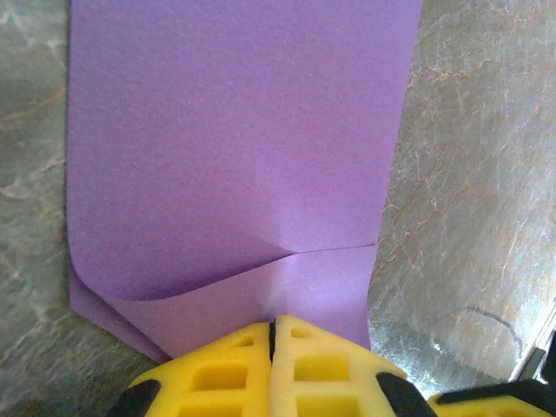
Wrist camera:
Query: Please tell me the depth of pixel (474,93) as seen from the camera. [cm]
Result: About 16.3 centimetres from the camera.
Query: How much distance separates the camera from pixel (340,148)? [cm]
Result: Around 10.2 centimetres.
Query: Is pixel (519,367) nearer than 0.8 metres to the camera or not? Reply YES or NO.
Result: YES
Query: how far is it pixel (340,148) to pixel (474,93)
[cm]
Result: Roughly 10.5 centimetres in a straight line.
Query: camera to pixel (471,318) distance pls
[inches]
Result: About 8.6 inches from the camera.
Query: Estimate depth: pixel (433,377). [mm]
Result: Approximately 190 millimetres.
